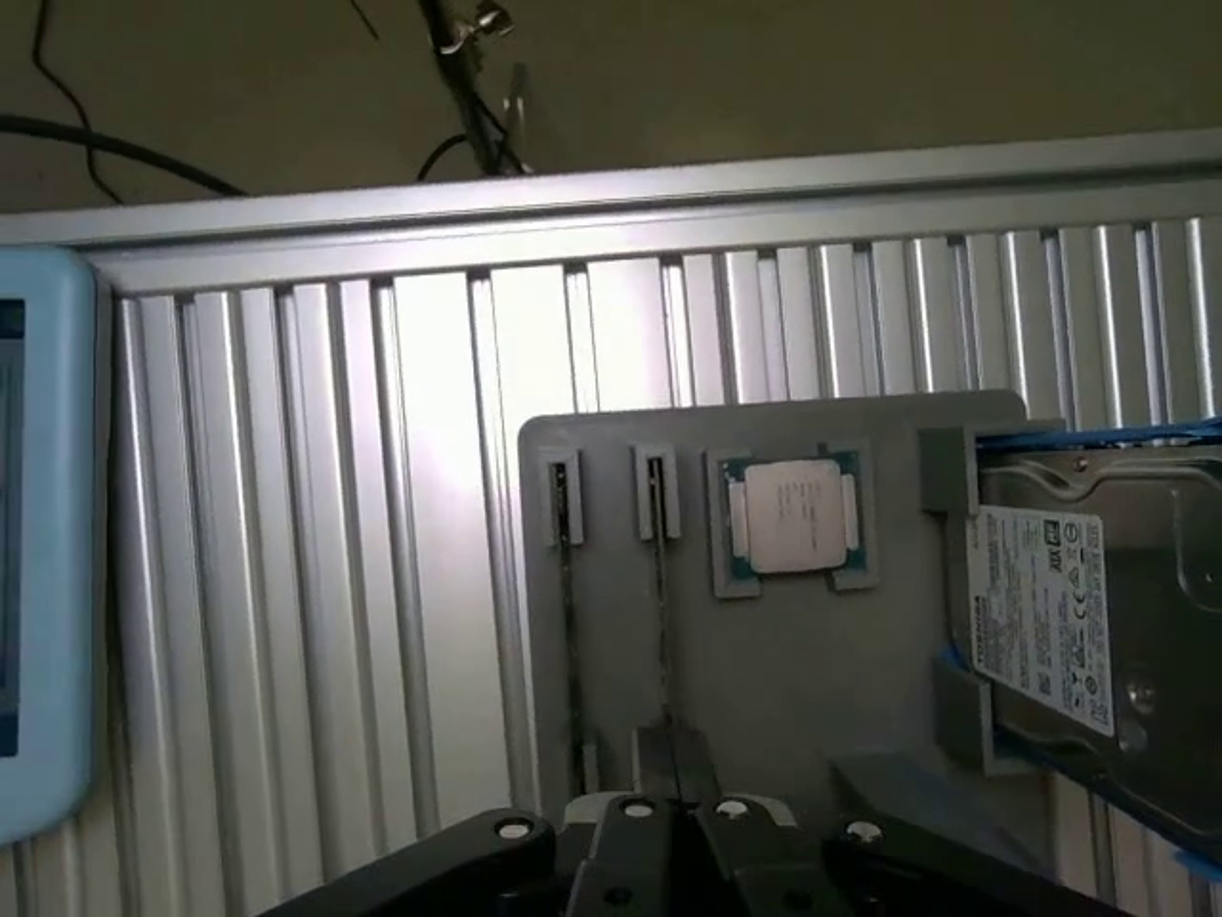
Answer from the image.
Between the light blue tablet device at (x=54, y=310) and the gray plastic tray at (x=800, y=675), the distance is 31.3cm.
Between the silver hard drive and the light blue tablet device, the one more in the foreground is the silver hard drive.
